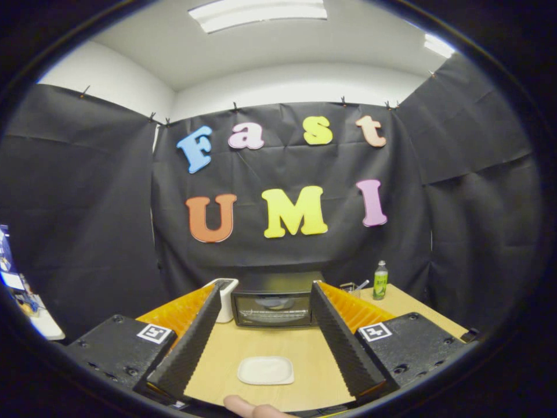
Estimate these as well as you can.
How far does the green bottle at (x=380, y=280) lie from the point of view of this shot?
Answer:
64.5 cm.
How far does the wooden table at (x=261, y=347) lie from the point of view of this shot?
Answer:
39.4 cm.
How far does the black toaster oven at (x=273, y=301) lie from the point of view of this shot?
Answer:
51.3 cm.
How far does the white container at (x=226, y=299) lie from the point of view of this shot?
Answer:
55.9 cm.
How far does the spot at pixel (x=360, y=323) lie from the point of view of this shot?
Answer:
8.0 cm.
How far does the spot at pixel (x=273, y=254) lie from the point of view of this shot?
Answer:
96.2 cm.
